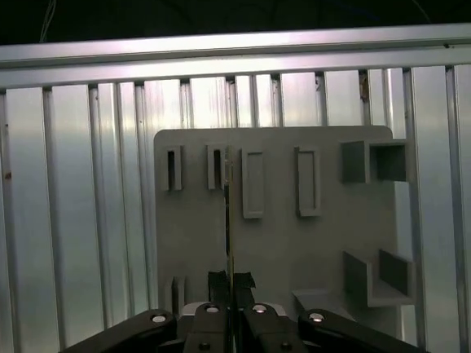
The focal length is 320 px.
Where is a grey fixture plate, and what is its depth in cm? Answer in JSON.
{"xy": [283, 248], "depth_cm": 27.6}
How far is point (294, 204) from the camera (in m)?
0.276
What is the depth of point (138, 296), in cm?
28.1
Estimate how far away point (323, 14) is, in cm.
113.9
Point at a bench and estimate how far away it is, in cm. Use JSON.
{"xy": [72, 206], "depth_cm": 28.0}
